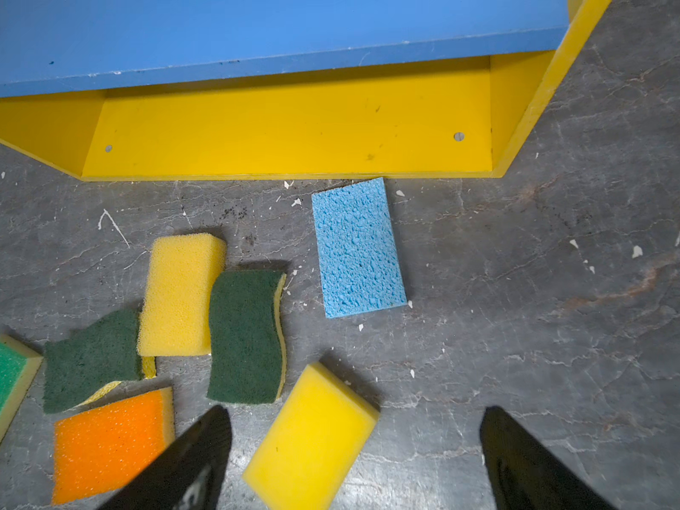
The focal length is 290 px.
How far am I from the blue board at pixel (41,46), measured at the fingertips?
Answer: approx 33.4 cm
How far am I from the light blue sponge at pixel (361,279), measured at the fingertips?
Answer: approx 17.6 cm
How far am I from the plain yellow rectangular foam sponge at pixel (316,438), measured at the fingertips?
Answer: approx 16.2 cm
